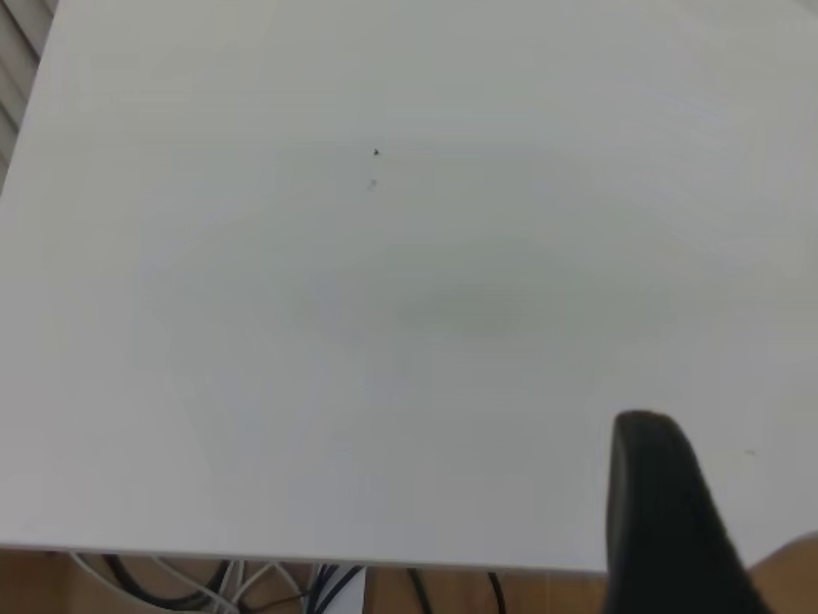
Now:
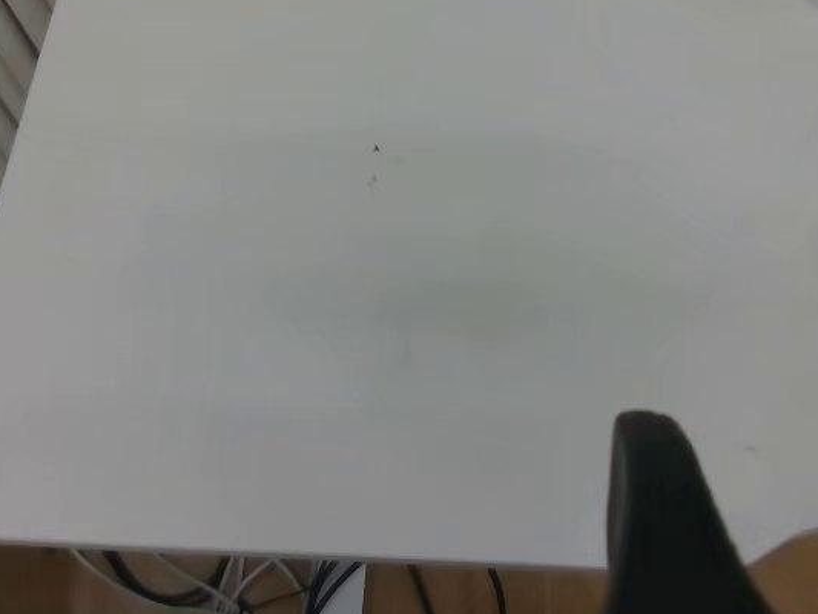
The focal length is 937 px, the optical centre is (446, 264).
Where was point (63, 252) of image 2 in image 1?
[63, 256]
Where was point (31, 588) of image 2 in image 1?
[31, 592]
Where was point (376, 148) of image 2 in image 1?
[376, 151]
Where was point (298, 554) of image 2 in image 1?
[298, 558]
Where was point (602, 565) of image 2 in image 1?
[602, 568]
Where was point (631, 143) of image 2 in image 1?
[630, 147]
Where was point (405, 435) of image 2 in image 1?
[405, 439]
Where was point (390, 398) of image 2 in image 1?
[389, 402]
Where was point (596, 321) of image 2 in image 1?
[595, 325]
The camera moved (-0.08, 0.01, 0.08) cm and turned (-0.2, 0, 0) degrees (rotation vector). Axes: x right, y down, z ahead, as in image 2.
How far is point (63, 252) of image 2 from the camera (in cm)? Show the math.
Same point in image 1: (63, 256)
Lens distortion: small
Without the rotation = (63, 256) rotated by (0.2, 0, 0) degrees = (63, 253)
Disparity in y = 253 - 252 = 1 px, too small to triangulate
Depth by eye: about 53.6 cm
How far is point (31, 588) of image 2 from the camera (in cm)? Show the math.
Same point in image 1: (31, 592)
Lens distortion: small
Without the rotation = (31, 592) rotated by (0.2, 0, 0) degrees = (32, 588)
Disparity in x = 32 - 31 = 1 px, too small to triangulate
Depth by eye: about 130.4 cm
